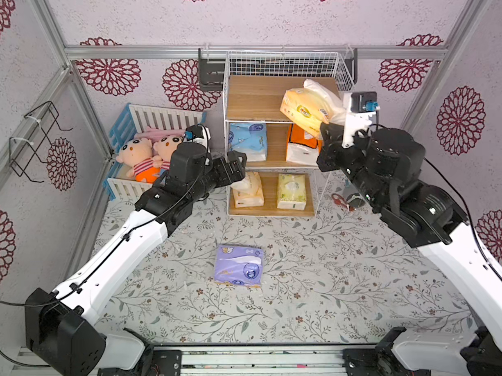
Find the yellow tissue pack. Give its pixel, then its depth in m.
(312, 105), 0.613 m
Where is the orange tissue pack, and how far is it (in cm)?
(298, 151), 80.7 cm
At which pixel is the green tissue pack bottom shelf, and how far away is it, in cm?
(292, 188), 103.2 cm
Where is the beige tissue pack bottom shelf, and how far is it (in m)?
(248, 192), 1.031 m
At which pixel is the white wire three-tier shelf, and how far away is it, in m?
(280, 105), 0.678 m
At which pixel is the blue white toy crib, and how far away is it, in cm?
(148, 117), 112.0 cm
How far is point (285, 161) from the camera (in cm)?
85.8
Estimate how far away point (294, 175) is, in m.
1.080
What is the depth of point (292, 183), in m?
1.036
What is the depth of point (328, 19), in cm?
89.5
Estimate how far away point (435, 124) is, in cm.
105.4
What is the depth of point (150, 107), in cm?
109.9
